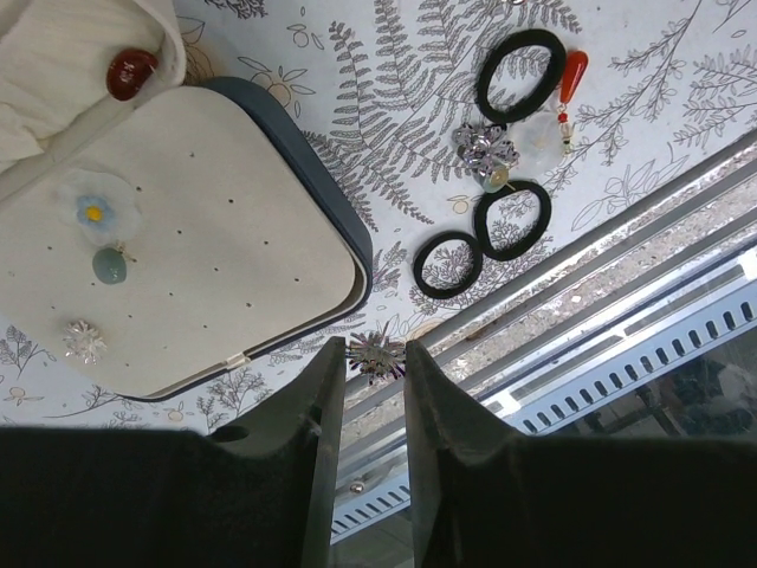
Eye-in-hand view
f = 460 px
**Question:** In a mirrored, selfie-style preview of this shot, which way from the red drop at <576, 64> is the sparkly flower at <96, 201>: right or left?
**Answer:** right

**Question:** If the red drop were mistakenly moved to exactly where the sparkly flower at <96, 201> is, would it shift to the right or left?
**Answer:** left

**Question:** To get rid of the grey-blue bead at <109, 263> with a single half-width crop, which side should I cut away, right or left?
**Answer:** left

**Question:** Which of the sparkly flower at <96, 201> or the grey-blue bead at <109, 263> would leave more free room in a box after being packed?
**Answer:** the grey-blue bead

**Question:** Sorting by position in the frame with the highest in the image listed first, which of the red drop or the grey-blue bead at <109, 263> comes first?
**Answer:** the red drop

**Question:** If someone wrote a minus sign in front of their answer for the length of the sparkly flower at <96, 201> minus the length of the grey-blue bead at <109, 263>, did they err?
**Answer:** yes

